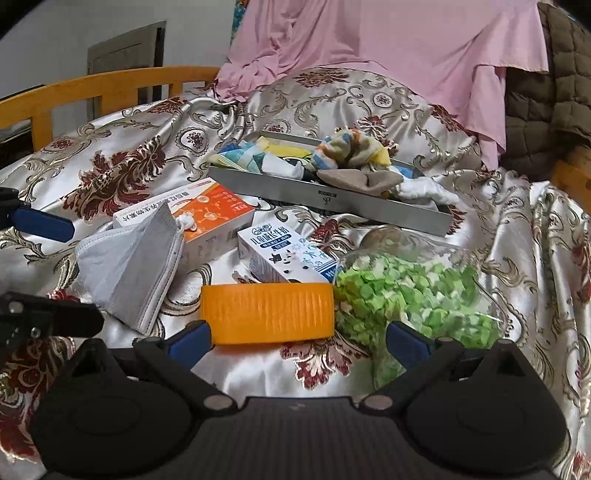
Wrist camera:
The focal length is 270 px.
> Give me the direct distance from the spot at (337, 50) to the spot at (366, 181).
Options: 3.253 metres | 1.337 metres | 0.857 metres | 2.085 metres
0.857 metres
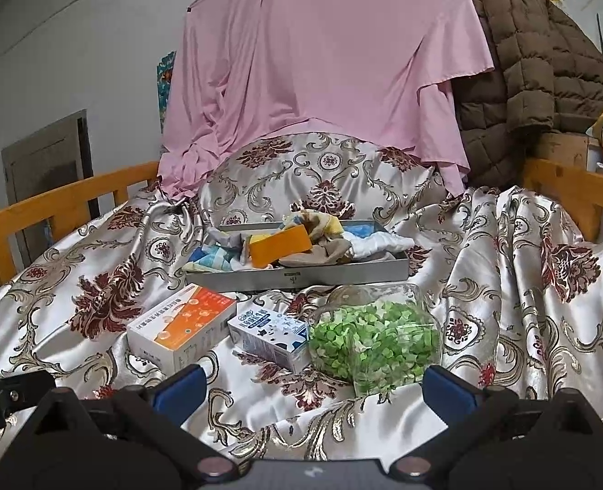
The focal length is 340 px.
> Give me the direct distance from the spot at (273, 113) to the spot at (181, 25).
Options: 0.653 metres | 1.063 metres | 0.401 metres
0.653 metres
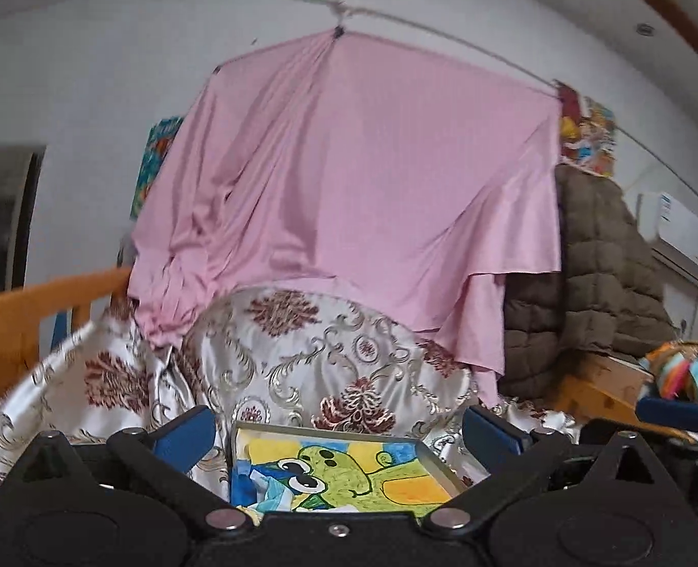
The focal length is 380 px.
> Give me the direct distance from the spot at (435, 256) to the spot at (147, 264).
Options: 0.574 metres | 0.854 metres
0.854 metres
